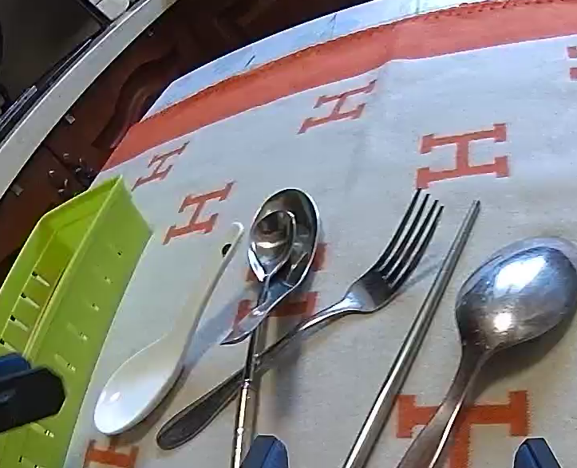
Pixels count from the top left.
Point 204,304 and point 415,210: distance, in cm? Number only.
10.9
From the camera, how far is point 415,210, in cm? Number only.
21.9
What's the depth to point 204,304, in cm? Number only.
23.6
